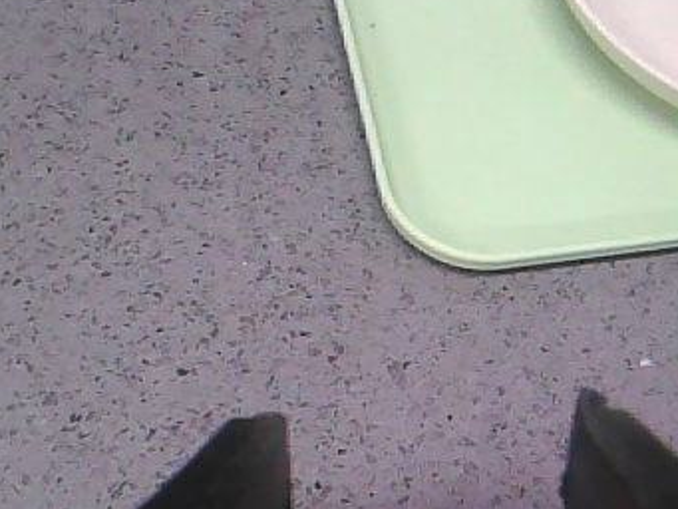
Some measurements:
Prompt: Taking depth into account, what's the distance between the spot at pixel (x=263, y=319) and the spot at pixel (x=440, y=476) in cm? Tell me briefly.
Response: It's about 7.4 cm.

Prompt: Please report the distance between the lens and the spot at pixel (x=169, y=364). Measure in cm. Tell me briefly.
Response: 29.9 cm or so.

Prompt: In this picture, how far from the camera is the spot at pixel (x=663, y=219) in cm? Tell me briefly.
Response: That's 33.4 cm.

Prompt: The spot at pixel (x=663, y=219) to the spot at pixel (x=169, y=364), how far in cm? Tell me briefly.
Response: Just about 17.3 cm.

Prompt: Depth of the spot at pixel (x=263, y=319) from the viewer in cm? Tell me briefly.
Response: Close to 30.8 cm.

Prompt: what depth is the spot at pixel (x=321, y=456) at
Measure in cm. Tell me briefly.
Response: Estimated at 28.6 cm.

Prompt: Guess how far the spot at pixel (x=82, y=8) is from the lens. Measure in cm. Tell me briefly.
Response: Estimated at 37.4 cm.

Prompt: distance from camera to the spot at pixel (x=440, y=476) in cm? Tell me briefly.
Response: Estimated at 28.4 cm.

